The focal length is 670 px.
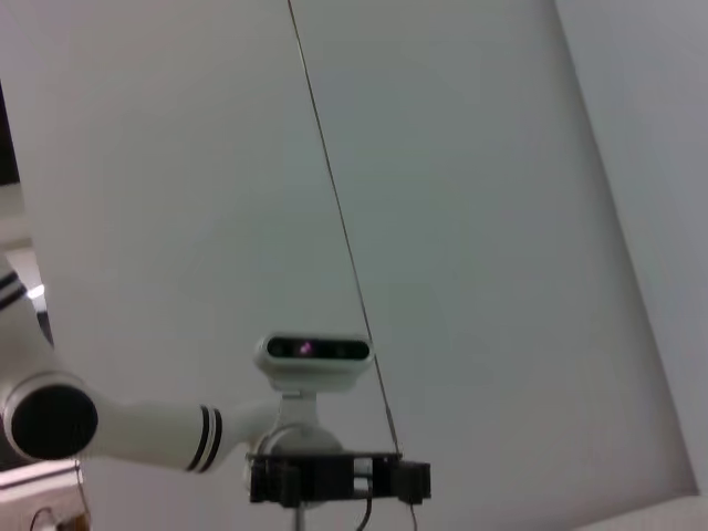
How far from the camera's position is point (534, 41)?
39.10 inches

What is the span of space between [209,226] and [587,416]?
0.580 metres

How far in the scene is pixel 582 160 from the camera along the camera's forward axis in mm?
980

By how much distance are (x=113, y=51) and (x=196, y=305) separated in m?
0.364

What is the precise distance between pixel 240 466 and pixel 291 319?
7.75 inches

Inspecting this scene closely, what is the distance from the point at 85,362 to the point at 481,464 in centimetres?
53.3

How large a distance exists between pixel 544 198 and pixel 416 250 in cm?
20.4

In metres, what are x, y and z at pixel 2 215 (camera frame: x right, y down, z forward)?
(-1.271, -0.184, 2.397)

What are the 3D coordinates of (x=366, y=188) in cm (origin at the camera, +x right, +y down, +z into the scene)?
(0.7, -11.0, 93.7)

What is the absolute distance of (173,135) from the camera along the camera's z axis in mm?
911

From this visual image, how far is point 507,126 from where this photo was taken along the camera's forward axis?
38.31 inches

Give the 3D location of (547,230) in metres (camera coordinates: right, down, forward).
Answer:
(0.265, -0.052, 0.961)

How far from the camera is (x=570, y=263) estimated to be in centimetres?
95.8

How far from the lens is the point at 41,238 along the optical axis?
87.3cm

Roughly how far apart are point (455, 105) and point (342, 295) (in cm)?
32.1

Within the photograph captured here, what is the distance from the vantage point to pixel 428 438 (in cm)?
90.0

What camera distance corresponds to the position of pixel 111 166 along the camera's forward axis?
89.6 centimetres

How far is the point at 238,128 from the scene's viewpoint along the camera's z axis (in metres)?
0.923
